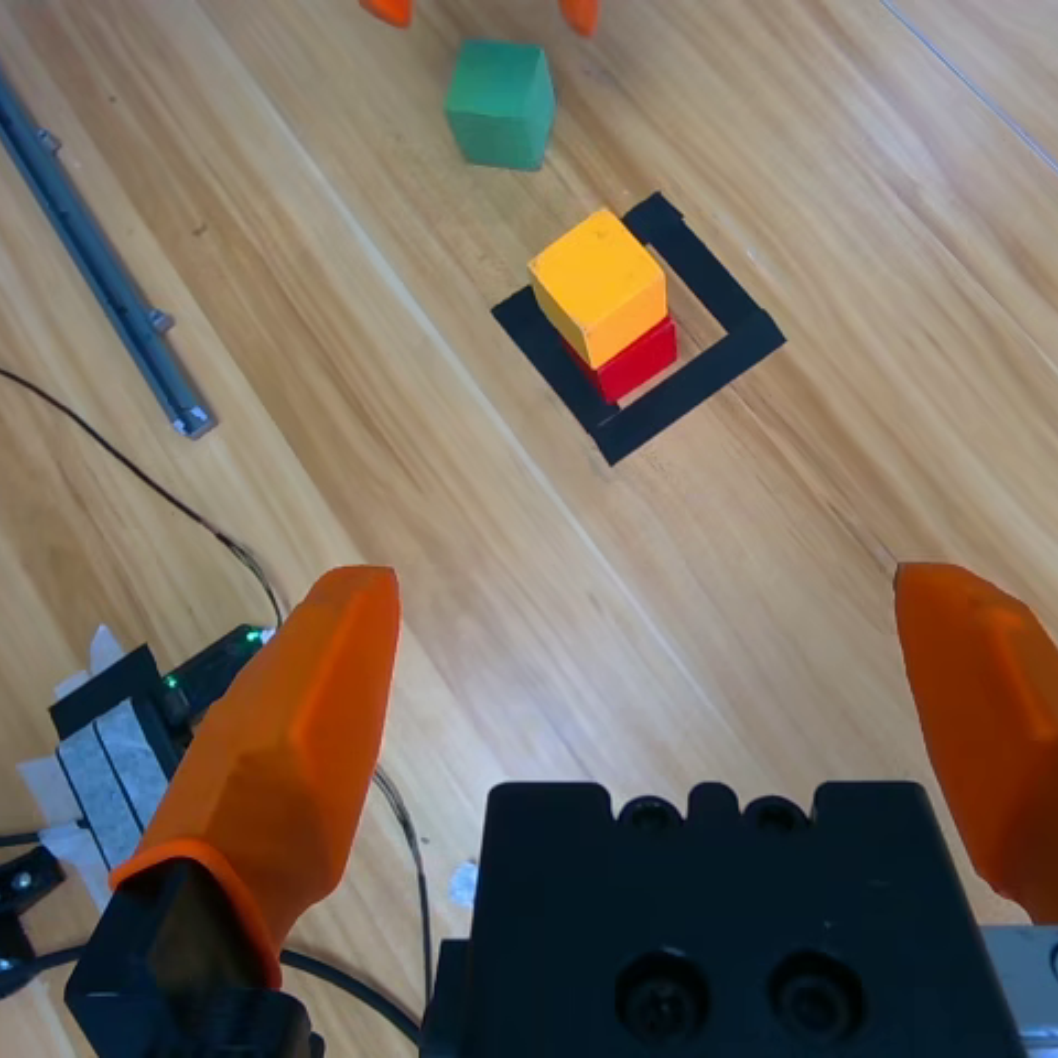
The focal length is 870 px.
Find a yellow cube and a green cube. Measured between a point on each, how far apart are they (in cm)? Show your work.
Yellow cube: pixel (602, 292), depth ≈ 33.4 cm
Green cube: pixel (499, 109), depth ≈ 40.0 cm
Gap across the image ≈ 11.6 cm
Depth gap = 40.0 - 33.4 = 6.6 cm
Distance = √(gap across the image² + depth gap²) = √(11.6² + 6.6²) = 13.3 cm
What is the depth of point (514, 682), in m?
0.387
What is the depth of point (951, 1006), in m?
0.064
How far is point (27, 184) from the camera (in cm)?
45.4
